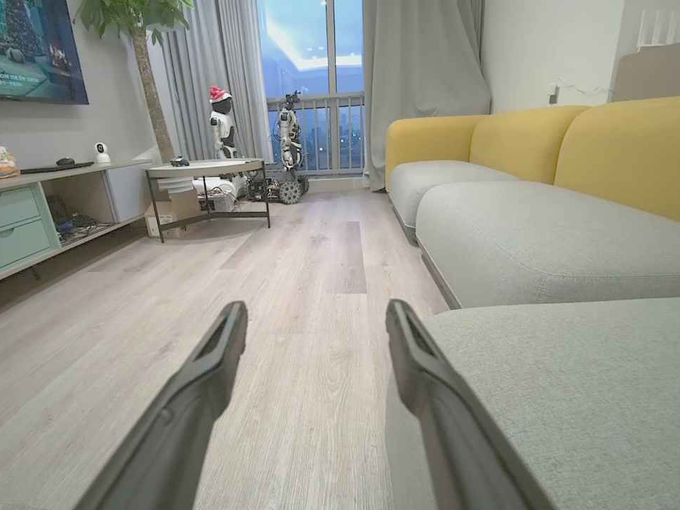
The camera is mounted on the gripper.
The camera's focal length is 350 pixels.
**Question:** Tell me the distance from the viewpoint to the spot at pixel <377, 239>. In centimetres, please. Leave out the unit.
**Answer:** 207.3

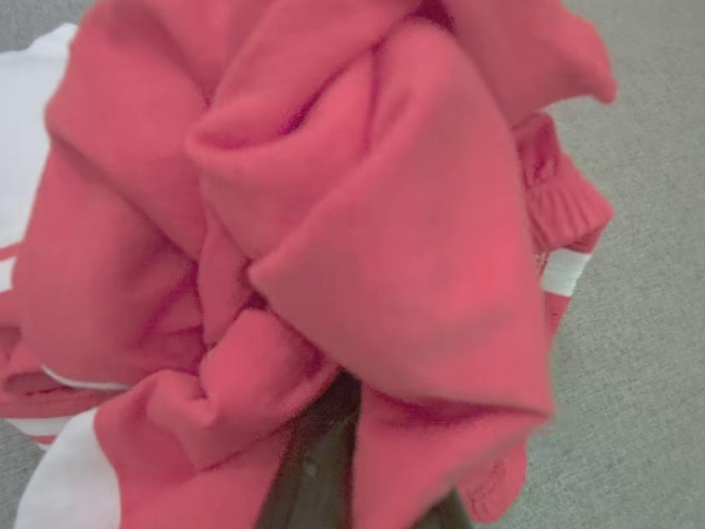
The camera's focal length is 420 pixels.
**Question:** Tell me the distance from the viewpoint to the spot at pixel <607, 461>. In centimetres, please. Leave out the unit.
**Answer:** 19.9

